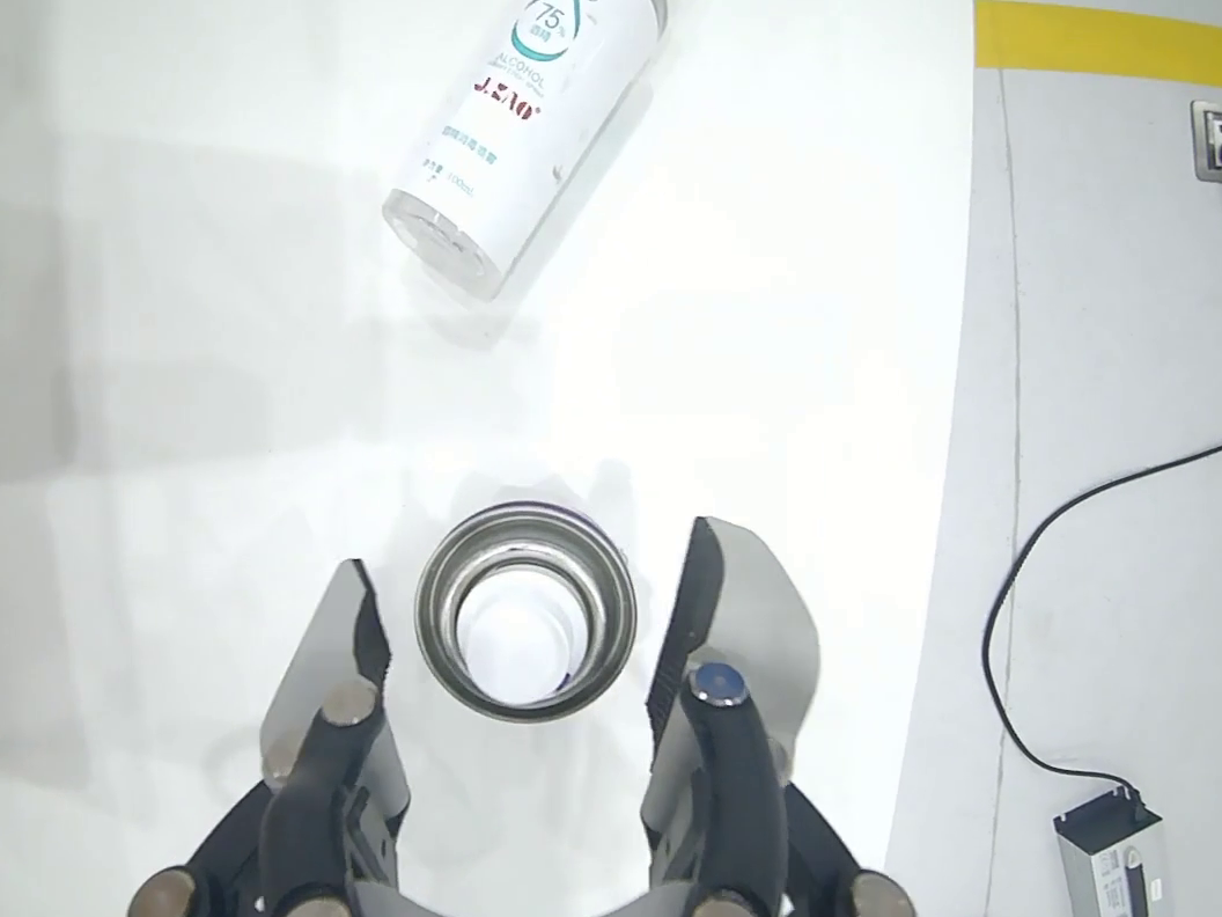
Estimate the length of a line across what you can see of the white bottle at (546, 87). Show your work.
Physical span ≈ 3.7 cm
Edges: (483, 46), (602, 124)
Span in the image = √((602 − 483)² + (124 − 46)²) = 142 px
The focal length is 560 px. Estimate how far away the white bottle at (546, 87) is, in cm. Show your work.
Distance from the camera = focal length × physical span / span in the image = 560 × 3.7 / 142 = 14.6 cm
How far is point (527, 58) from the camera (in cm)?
13.8
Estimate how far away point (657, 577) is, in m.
0.194
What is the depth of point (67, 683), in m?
0.210
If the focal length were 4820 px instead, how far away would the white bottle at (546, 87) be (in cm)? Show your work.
Distance from the camera = focal length × physical span / span in the image = 4820 × 3.7 / 142 = 125.6 cm
